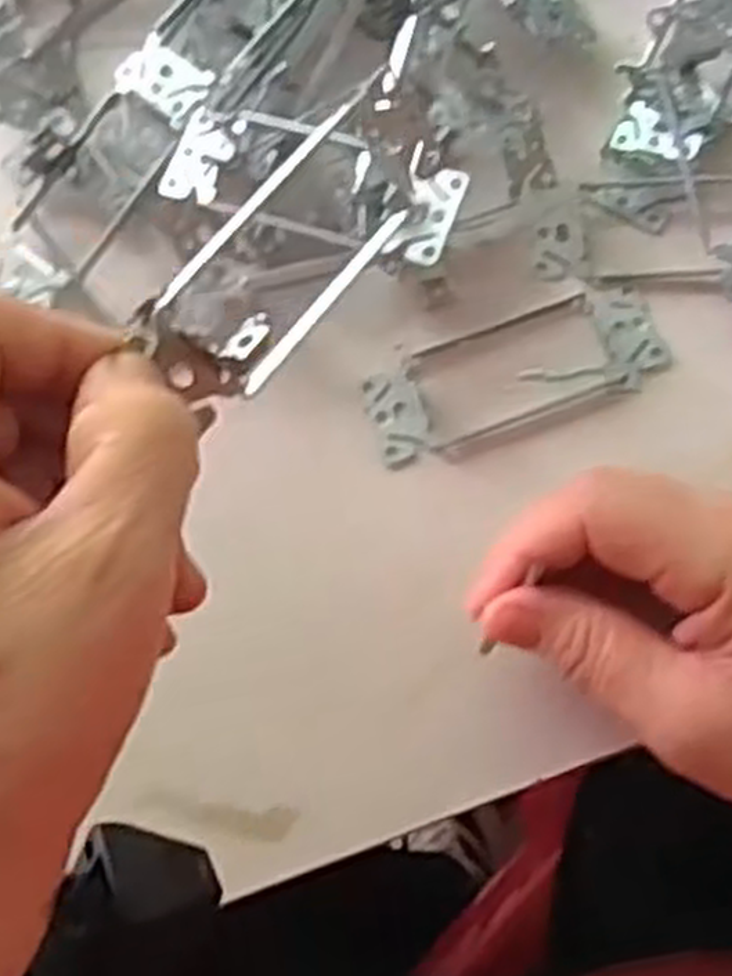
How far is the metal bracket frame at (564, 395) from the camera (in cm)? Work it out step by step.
Edge pixels: (373, 427), (656, 323)
Physical size ~ 10.7 cm
Apparent size = sqrt((656 - 373)**2 + (427 - 323)**2) = 302 px
Focal length ~ 1110 px
Depth = focal length * physical size / apparent size = 1110 * 10.7 / 302 = 39.3 cm
